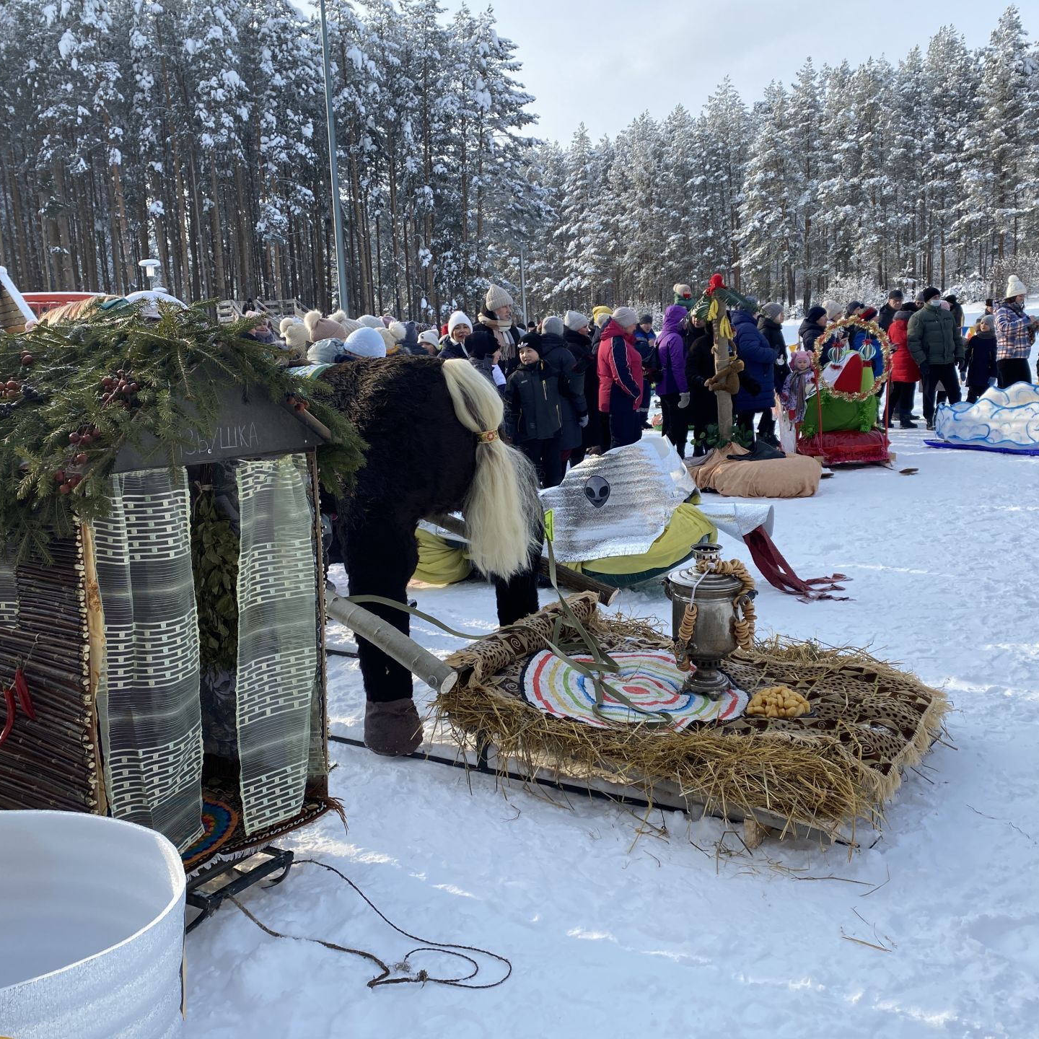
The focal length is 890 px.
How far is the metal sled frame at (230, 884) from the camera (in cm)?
259.8
